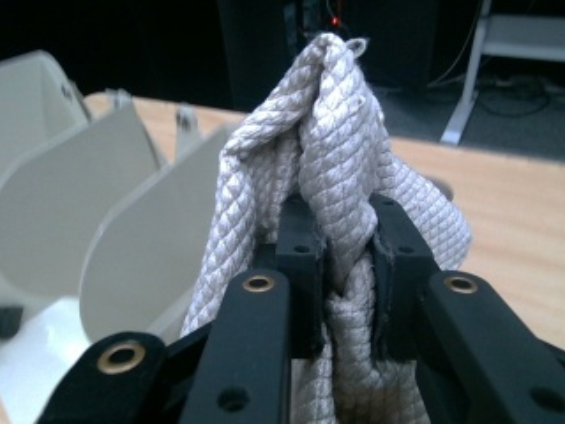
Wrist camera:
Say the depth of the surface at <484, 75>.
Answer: I'd estimate 1.774 m.
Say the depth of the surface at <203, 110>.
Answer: I'd estimate 0.541 m.
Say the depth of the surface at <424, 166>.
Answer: I'd estimate 0.383 m.
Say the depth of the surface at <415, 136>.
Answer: I'd estimate 1.526 m.
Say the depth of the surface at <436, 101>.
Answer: I'd estimate 1.722 m.
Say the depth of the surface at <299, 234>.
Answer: I'd estimate 0.082 m.
